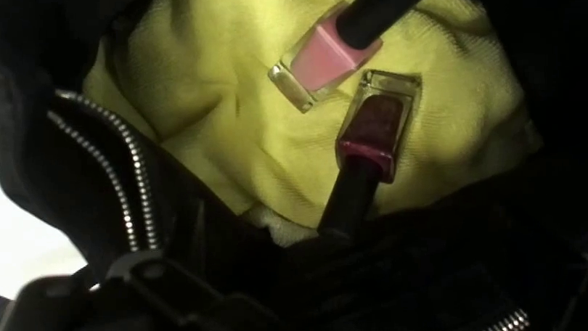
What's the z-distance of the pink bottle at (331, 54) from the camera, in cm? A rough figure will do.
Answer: 23 cm
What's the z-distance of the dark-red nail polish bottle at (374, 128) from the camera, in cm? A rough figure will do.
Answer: 24 cm
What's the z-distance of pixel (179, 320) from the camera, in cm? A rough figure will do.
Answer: 10 cm
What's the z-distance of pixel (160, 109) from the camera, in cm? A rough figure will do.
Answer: 27 cm
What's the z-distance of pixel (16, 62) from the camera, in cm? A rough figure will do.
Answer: 14 cm
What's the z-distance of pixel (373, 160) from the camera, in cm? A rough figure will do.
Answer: 23 cm
